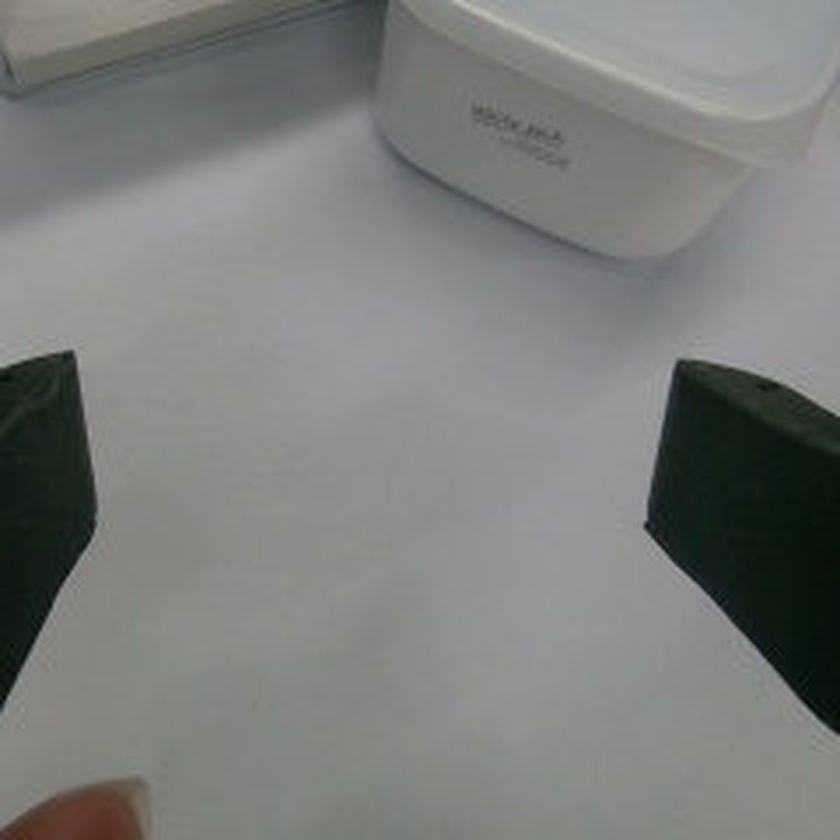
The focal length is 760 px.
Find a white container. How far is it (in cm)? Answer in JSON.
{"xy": [610, 120], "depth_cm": 17.9}
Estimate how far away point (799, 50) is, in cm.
17.4
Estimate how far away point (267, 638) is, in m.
0.174
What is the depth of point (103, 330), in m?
0.205
